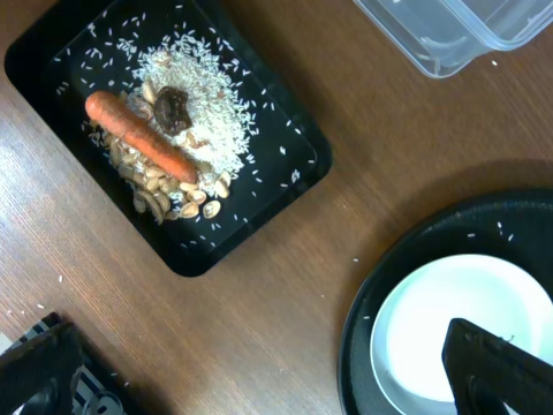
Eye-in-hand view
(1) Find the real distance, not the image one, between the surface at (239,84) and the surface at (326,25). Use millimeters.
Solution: About 102 mm.
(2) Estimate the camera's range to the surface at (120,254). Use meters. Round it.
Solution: About 0.38 m.
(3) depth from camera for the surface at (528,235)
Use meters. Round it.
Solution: About 0.38 m.
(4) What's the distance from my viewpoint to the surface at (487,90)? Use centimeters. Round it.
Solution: About 37 cm.
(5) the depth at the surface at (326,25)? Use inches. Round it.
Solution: About 14 in.
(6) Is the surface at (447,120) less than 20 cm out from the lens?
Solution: No.
